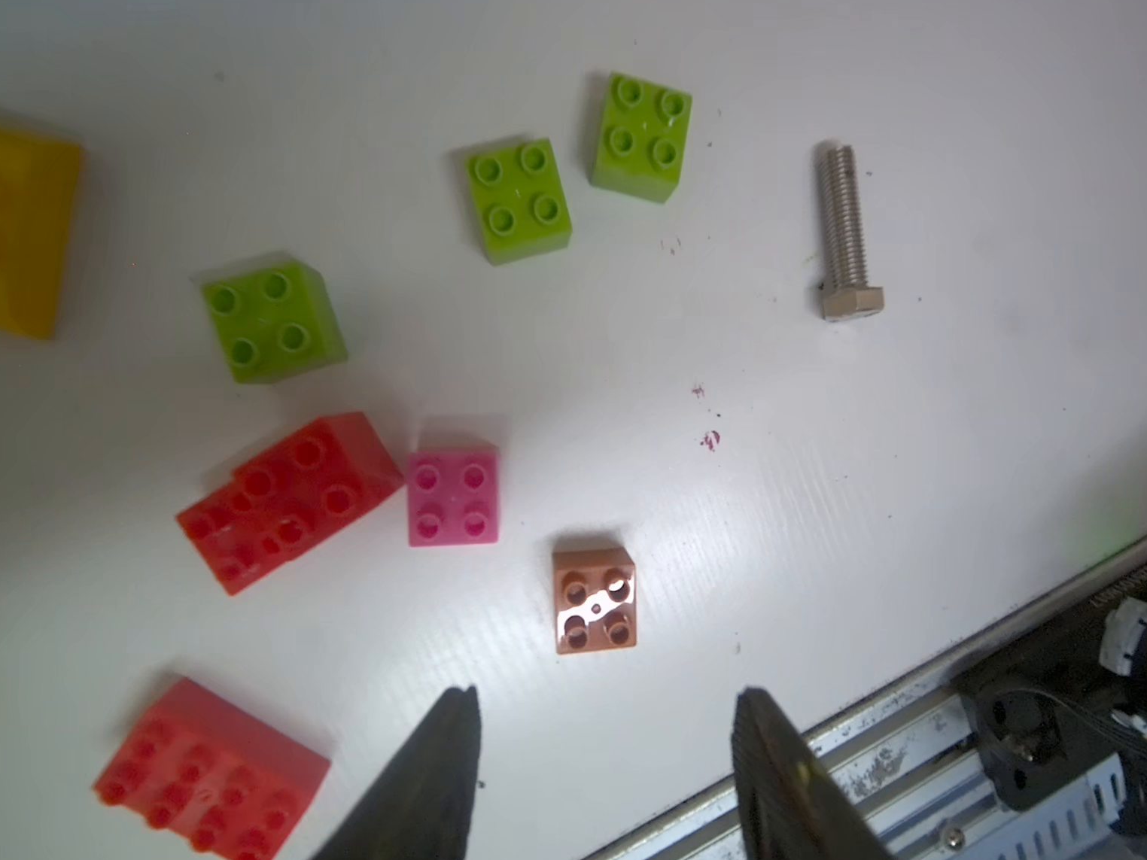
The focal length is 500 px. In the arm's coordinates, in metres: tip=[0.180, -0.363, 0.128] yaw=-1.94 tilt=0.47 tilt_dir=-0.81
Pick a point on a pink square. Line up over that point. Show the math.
Pink square: at (454, 499)
Where the gripper would land: (549, 552)
Offset right in the picture ~ -0.035 m
Offset up in the picture ~ 0.024 m
Picture right, in the arm's axes = (cos(yaw), sin(yaw)) = (cos(-1.94), sin(-1.94)) = (-0.361, -0.933)
Picture up, in the arm's axes = (-sin(yaw), cos(yaw)) = (0.933, -0.361)
Move = offset right * picture right + offset up * picture up = -0.035 * (-0.361, -0.933) + 0.024 * (0.933, -0.361) = (0.035, 0.024) m
Goal = tip + move = (0.180, -0.363) + (0.035, 0.024) = (0.215, -0.339) m
Distance to move = sqrt(0.035**2 + 0.024**2) = 0.042 m
Lined up before moving (within 0.02 m)? 0.042 >= 0.02, so no
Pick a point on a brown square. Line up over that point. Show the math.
Brown square: at (592, 601)
Where the gripper would land: (549, 552)
Offset right in the picture ~ 0.015 m
Offset up in the picture ~ -0.014 m
Picture right, in the arm's axes = (cos(yaw), sin(yaw)) = (cos(-1.94), sin(-1.94)) = (-0.361, -0.933)
Picture up, in the arm's axes = (-sin(yaw), cos(yaw)) = (0.933, -0.361)
Move = offset right * picture right + offset up * picture up = 0.015 * (-0.361, -0.933) + (-0.014) * (0.933, -0.361) = (-0.018, -0.009) m
Goal = tip + move = (0.180, -0.363) + (-0.018, -0.009) = (0.162, -0.372) m
Distance to move = sqrt((-0.018)**2 + (-0.009)**2) = 0.02012 m
Lined up before moving (within 0.02 m)? 0.02012 >= 0.02, so no
